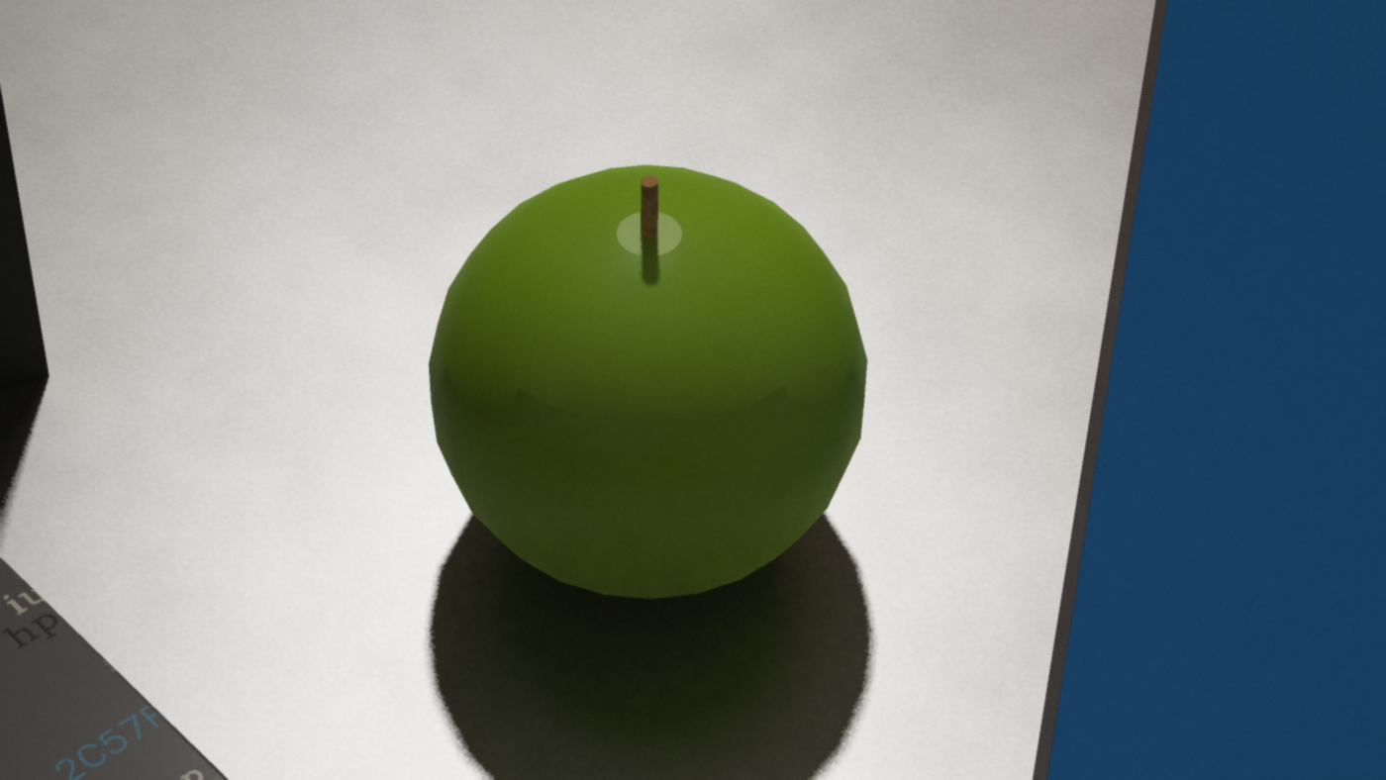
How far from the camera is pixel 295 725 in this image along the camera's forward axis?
0.517m

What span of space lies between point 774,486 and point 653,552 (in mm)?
20

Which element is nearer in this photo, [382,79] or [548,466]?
[548,466]

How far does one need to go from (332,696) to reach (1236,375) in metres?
1.237

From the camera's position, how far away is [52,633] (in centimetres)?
44.2

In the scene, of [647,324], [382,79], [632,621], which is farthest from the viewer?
[382,79]

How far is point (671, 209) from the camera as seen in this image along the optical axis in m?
0.508

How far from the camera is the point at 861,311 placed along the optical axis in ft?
1.903

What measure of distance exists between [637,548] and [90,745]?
3.99 inches

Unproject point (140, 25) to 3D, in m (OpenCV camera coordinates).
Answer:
(-0.100, -0.066, 0.629)

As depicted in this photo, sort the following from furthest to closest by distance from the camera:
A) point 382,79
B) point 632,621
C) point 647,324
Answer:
point 382,79, point 632,621, point 647,324

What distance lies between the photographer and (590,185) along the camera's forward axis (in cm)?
51.5

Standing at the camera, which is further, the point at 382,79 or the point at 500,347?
the point at 382,79

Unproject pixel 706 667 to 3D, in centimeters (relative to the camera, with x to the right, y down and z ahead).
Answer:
(0.2, 4.2, 52.6)

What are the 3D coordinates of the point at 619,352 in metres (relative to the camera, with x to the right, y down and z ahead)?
(-0.010, -0.005, 0.494)

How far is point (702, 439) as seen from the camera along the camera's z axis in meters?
0.495

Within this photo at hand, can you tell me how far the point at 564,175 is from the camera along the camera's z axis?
1.977 feet

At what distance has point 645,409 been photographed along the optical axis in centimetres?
49.3

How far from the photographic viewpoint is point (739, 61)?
2.048 ft

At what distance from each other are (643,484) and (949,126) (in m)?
0.141

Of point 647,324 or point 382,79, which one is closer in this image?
point 647,324

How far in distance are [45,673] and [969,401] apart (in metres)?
0.183

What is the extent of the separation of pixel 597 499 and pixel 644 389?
0.018 metres
